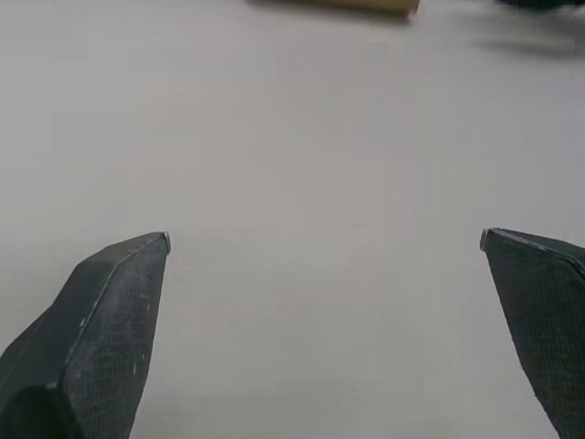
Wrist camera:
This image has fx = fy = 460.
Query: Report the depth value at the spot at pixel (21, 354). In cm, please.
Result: 5.9 cm
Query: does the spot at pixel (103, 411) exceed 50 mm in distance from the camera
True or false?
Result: true
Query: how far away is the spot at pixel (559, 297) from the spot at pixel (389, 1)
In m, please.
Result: 0.264 m
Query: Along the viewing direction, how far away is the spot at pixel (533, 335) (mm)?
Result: 84 mm
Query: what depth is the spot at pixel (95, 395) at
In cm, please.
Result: 6.2 cm
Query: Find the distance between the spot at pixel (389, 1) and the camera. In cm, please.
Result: 29.2 cm
